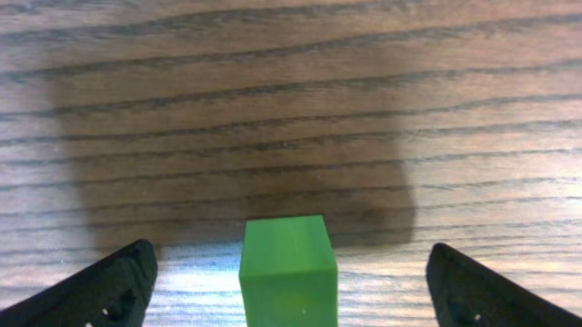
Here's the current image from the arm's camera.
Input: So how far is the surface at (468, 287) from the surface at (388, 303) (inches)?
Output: Just about 2.0 inches.
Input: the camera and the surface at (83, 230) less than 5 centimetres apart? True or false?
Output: false
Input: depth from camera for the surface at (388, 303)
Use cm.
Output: Estimated at 11.9 centimetres.
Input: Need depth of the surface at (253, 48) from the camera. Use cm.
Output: I'd say 8.5 centimetres.
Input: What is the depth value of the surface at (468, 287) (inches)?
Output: I'd say 2.9 inches.
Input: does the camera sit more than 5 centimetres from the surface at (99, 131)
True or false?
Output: true
